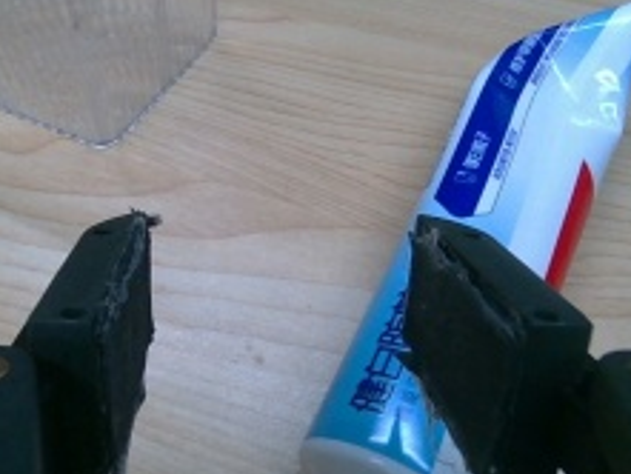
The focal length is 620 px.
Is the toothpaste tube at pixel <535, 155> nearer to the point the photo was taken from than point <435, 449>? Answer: No.
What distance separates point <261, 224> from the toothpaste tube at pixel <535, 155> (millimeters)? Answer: ~80 mm.
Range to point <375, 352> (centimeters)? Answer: ~13.4 cm.
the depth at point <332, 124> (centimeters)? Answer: ~22.4 cm.
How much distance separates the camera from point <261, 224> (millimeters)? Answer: ~195 mm.
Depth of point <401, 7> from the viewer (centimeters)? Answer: ~27.0 cm.
